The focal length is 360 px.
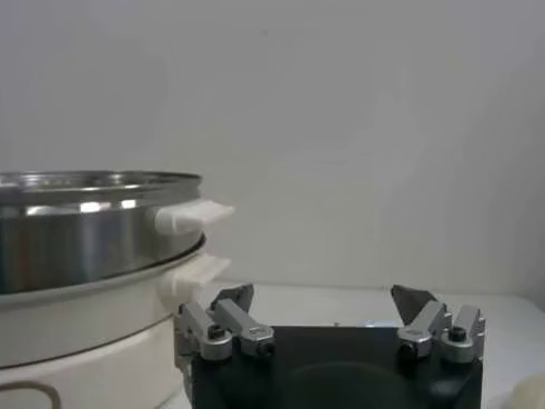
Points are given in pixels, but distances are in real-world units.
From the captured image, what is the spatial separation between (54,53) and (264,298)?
1.990 feet

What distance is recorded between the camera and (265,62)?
640 mm

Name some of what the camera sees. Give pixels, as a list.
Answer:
- steamer (59, 228)

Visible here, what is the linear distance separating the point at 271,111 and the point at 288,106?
0.103 ft

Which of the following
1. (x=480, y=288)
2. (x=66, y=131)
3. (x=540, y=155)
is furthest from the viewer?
(x=66, y=131)

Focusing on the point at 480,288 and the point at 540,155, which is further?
the point at 480,288

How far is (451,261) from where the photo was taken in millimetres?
636

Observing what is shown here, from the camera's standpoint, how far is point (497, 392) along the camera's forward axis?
0.370m

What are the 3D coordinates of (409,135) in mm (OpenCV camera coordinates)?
(240, -122, 616)

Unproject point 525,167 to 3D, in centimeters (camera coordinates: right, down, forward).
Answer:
(44.1, -6.5, 59.1)

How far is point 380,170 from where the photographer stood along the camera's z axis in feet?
2.077

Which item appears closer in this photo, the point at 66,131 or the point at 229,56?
the point at 229,56

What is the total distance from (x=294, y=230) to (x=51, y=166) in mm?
497

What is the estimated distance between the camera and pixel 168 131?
69.5cm

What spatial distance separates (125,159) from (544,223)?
2.555ft

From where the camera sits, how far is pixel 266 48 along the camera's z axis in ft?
2.090

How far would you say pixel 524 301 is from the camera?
602 millimetres

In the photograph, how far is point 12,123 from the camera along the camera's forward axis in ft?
2.507
